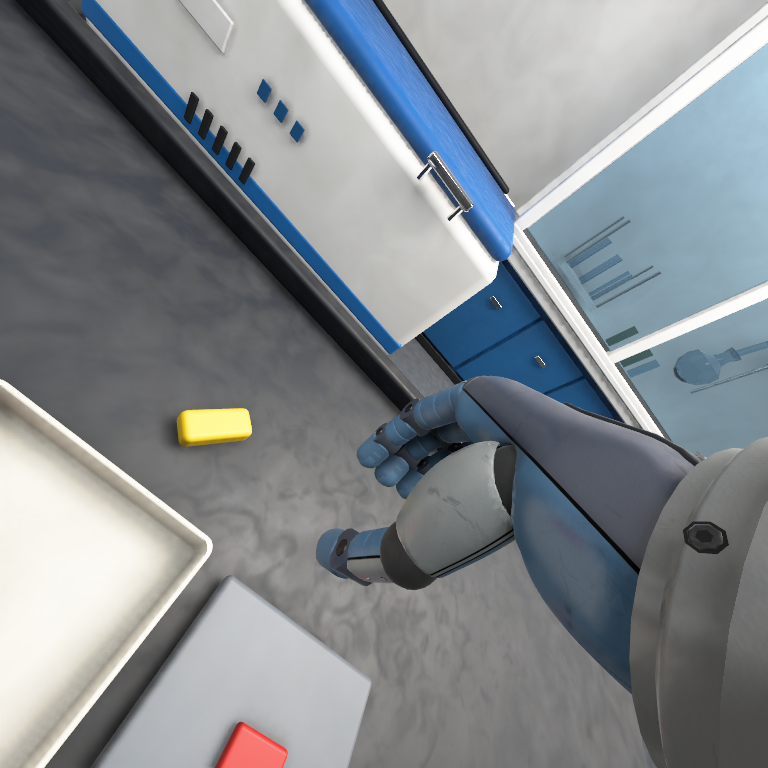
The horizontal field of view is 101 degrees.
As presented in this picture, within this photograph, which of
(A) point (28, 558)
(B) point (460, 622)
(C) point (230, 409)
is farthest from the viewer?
(B) point (460, 622)

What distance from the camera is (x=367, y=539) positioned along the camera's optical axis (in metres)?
0.102

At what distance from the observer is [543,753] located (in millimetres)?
405

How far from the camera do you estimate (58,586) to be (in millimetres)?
197

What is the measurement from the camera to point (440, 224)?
1.318 metres

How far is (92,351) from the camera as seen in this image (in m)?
0.265

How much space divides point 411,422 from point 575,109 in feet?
10.876

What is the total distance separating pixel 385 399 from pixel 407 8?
3.363 metres

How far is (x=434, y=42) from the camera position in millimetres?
2392

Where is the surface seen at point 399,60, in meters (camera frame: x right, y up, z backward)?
(0.074, 1.541, -1.503)

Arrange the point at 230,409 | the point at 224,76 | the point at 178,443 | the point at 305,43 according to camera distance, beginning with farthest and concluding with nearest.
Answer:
1. the point at 224,76
2. the point at 305,43
3. the point at 230,409
4. the point at 178,443

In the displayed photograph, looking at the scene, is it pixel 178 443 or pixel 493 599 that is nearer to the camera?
pixel 178 443

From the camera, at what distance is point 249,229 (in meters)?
0.418

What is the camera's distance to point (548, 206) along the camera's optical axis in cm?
167.6

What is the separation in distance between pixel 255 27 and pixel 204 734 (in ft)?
6.057

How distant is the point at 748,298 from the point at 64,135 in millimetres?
2548

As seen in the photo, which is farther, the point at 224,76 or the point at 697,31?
the point at 697,31

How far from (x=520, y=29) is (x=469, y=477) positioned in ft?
11.244

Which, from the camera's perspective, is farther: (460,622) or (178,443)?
(460,622)

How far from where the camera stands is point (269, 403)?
0.357 metres

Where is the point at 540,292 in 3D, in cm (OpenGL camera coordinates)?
(94.3, 55.2, -190.2)

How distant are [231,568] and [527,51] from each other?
11.244 feet

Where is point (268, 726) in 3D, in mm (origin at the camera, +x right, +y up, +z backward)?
(-82, -243, -224)
